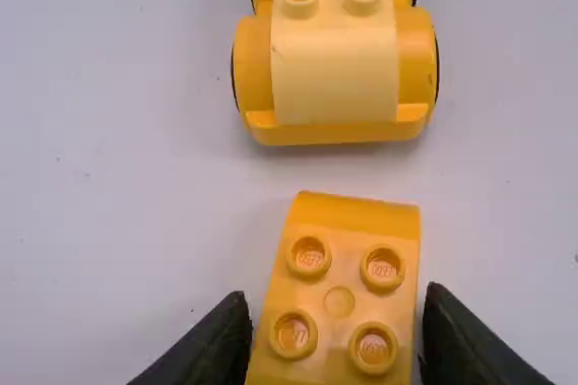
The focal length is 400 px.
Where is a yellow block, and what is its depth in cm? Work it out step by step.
Pixel: (335, 336)
Edges: (266, 298), (414, 308)
Apparent size = sqrt((414 - 266)**2 + (308 - 298)**2) = 148 px
True size ~ 3.1 cm
Depth = focal length * true size / apparent size = 400 * 3.1 / 148 = 8.4 cm
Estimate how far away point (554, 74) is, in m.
0.138
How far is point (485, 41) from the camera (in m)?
0.147
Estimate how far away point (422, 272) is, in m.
0.105
